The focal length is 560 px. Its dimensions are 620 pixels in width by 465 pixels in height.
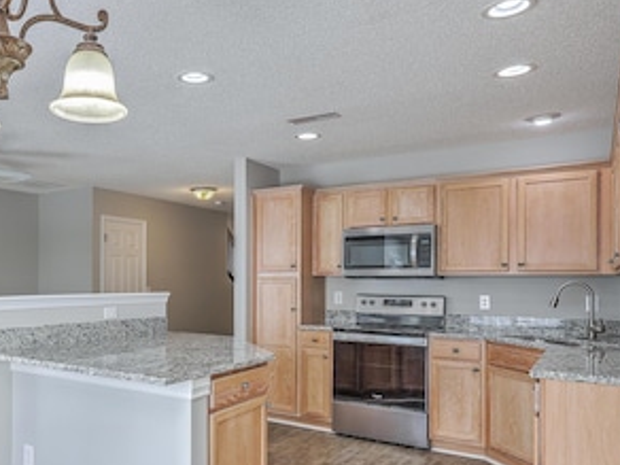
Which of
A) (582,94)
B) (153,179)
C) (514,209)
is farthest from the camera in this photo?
(153,179)

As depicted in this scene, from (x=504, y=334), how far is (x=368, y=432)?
130 centimetres

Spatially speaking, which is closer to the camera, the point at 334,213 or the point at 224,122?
the point at 224,122

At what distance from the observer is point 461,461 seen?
4.33 metres

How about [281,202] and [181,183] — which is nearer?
[281,202]

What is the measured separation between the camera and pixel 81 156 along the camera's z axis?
4992 mm

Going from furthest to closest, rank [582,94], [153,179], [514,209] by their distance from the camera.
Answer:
[153,179] → [514,209] → [582,94]

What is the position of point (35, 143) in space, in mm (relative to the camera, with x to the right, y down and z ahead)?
(-2343, -771, 4474)

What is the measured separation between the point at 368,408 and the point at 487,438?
2.80 feet

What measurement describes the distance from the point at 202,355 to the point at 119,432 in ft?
1.83

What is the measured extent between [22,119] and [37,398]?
215cm

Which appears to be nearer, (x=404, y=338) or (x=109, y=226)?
(x=404, y=338)

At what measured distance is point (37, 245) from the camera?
271 inches

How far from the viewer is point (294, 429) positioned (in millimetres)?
4940

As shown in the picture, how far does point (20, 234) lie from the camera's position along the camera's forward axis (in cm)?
663

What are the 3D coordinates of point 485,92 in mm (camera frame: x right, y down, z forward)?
(963, -804, 3800)

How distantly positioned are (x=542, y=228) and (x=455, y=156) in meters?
1.00

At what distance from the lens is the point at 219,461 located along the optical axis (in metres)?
2.48

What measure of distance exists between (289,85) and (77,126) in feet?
5.62

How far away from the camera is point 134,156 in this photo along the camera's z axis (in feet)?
16.7

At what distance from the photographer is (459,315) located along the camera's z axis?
5169mm

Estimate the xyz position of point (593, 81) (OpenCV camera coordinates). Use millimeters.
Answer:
(1498, -810, 3744)

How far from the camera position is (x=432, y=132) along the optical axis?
4.70 m
